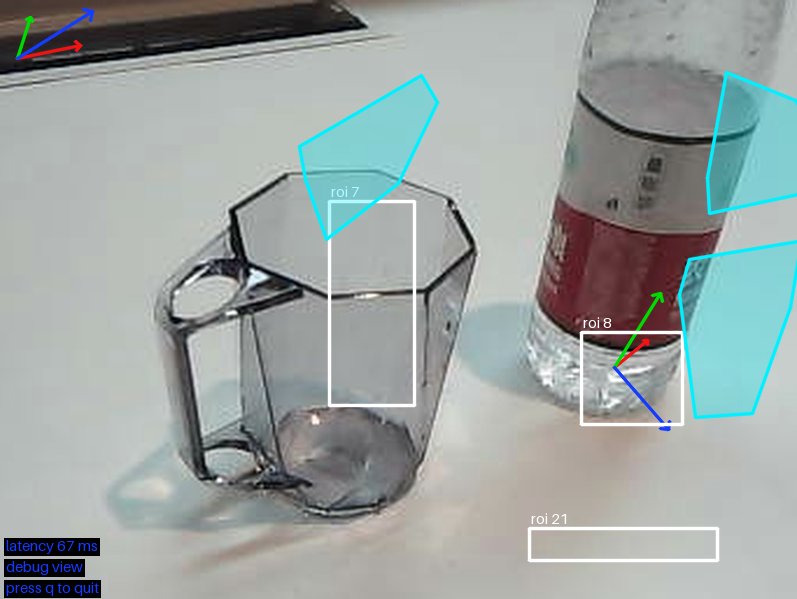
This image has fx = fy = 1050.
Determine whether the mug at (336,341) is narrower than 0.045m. No.
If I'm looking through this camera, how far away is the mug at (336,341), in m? 0.330
